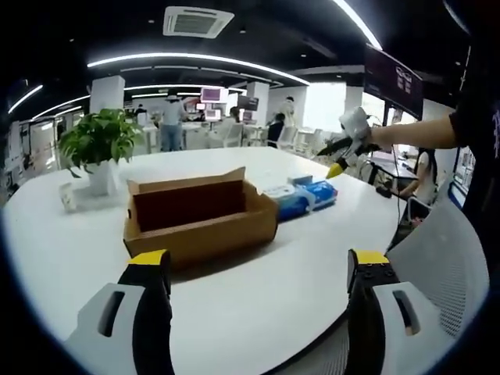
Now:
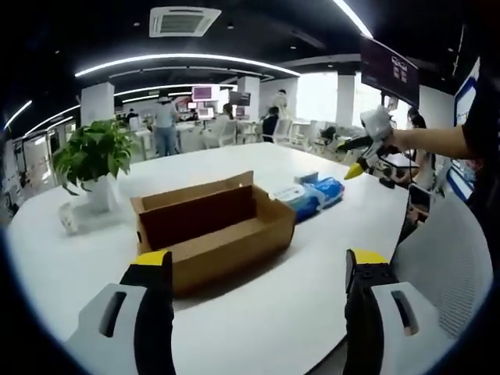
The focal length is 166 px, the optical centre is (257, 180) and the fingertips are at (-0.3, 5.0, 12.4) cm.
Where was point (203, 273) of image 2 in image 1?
[185, 251]
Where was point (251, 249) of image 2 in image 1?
[233, 236]
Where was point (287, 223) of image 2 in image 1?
[269, 215]
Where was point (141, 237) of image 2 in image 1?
[130, 214]
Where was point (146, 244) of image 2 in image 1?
[135, 222]
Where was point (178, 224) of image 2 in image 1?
[168, 208]
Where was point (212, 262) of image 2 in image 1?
[193, 241]
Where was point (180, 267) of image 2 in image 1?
[162, 241]
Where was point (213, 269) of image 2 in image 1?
[195, 249]
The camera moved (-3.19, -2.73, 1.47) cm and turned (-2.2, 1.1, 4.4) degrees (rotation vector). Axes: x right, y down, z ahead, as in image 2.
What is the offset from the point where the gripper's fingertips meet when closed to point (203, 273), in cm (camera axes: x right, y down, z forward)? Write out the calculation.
Same point in image 1: (185, 251)
Lens distortion: too large to triangulate
Depth ~ 22.3 cm
Right of the camera ~ -8.5 cm
Down from the camera ~ 14.6 cm
Offset = (right, down, depth) - fingertips = (-8.5, 14.6, 22.3) - (-0.3, 5.0, 12.4) = (-8.2, 9.6, 9.9) cm
Would the fingertips close on that exact spot? no
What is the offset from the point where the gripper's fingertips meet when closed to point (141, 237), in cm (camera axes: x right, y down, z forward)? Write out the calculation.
Same point in image 1: (130, 214)
Lens distortion: too large to triangulate
Depth ~ 22.3 cm
Right of the camera ~ -20.2 cm
Down from the camera ~ 9.9 cm
Offset = (right, down, depth) - fingertips = (-20.2, 9.9, 22.3) - (-0.3, 5.0, 12.4) = (-19.9, 4.9, 9.9) cm
Would the fingertips close on that exact spot? no
